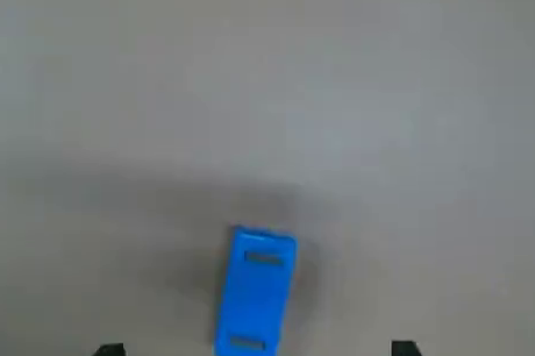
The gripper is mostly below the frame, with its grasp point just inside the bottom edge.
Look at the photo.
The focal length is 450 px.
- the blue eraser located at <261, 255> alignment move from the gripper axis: left by 1 inch, then down by 1 inch
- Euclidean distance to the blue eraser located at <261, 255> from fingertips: 8 inches
